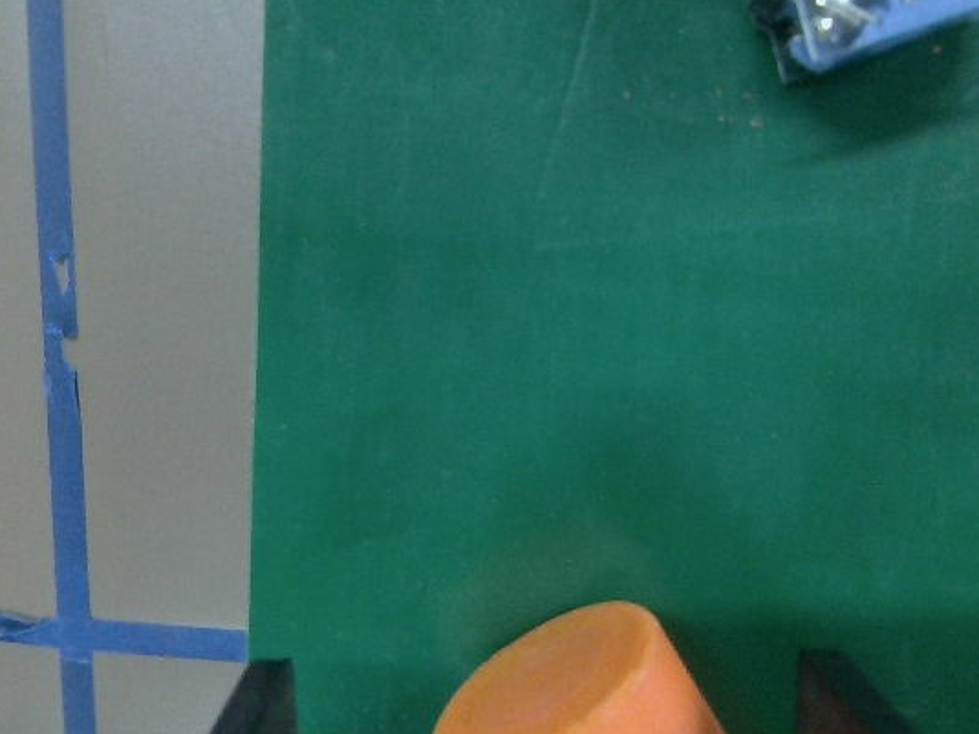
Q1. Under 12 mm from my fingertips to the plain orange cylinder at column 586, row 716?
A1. no

